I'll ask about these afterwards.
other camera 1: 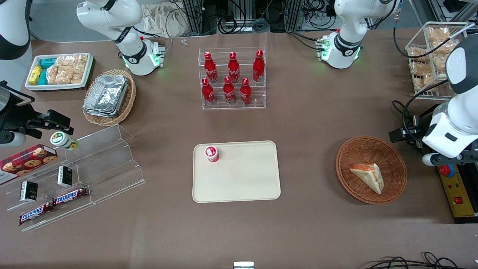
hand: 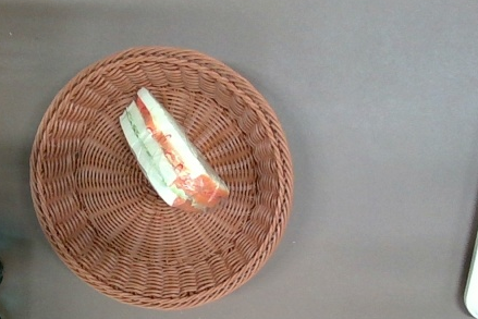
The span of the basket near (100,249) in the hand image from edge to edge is 28.9 cm.
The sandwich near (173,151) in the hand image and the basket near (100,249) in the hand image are 18.9 cm apart.
